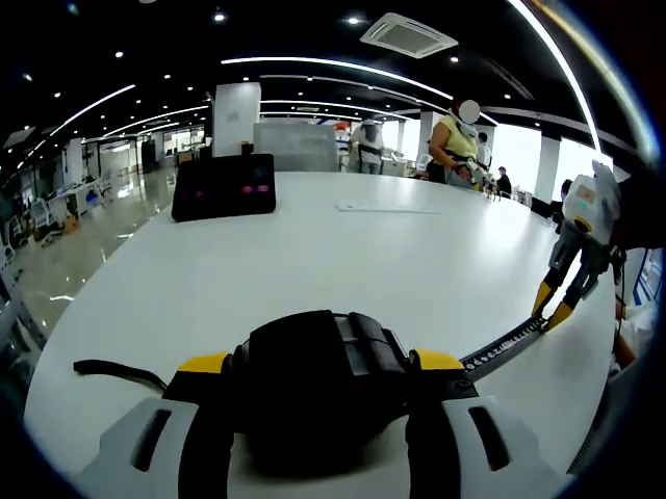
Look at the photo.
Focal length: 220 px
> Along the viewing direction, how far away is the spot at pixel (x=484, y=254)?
14.2in
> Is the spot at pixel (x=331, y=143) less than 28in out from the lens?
no
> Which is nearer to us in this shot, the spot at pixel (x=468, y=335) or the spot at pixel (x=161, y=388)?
the spot at pixel (x=161, y=388)
